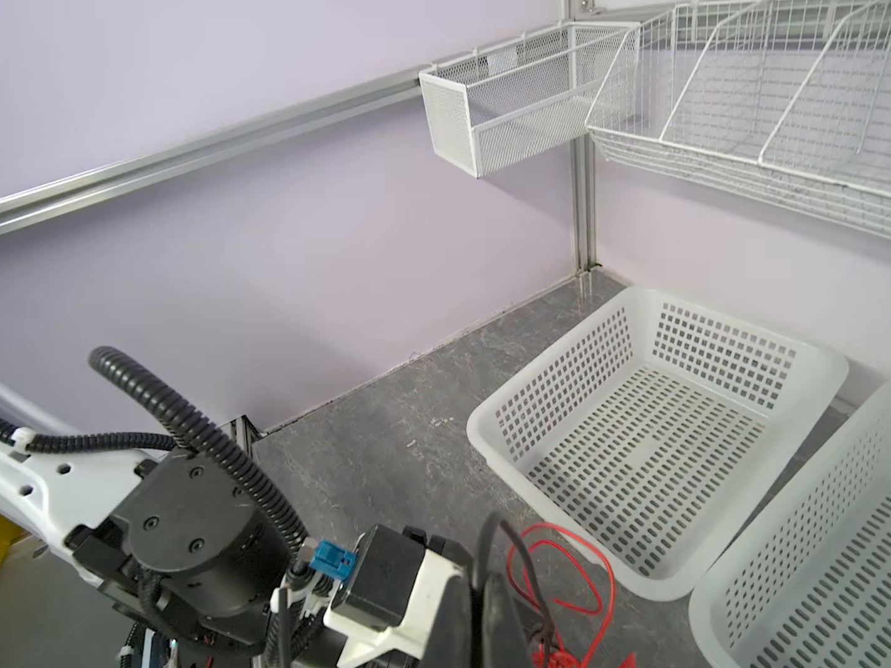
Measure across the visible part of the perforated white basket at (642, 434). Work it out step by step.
True size ≈ 26.7 cm
Edges: (566, 333), (762, 495)
Size in pixels = √((762 - 566)² + (495 - 333)²) = 254 px
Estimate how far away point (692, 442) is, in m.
0.516
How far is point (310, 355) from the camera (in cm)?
71.7
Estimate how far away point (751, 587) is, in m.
0.345
